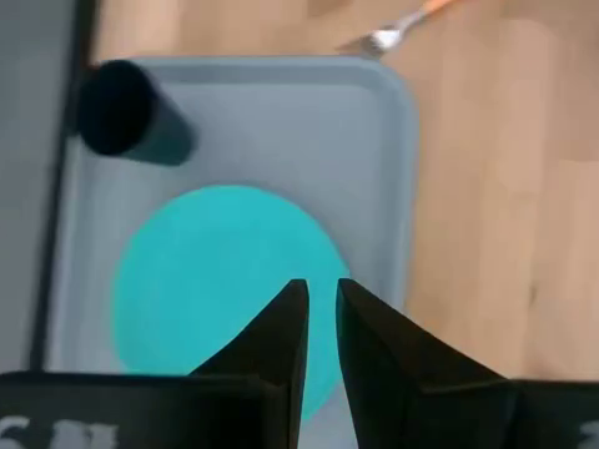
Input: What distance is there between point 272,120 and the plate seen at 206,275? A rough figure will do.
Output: ~7 inches.
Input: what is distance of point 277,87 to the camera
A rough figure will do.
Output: ~17 inches.
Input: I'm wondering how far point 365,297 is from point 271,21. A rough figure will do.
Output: ~17 inches.
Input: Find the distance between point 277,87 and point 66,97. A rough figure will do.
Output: ~10 inches.
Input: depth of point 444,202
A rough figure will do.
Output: ~15 inches.
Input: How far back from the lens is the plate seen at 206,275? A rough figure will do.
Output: ~16 inches.
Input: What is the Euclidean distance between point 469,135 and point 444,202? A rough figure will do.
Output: ~3 inches.
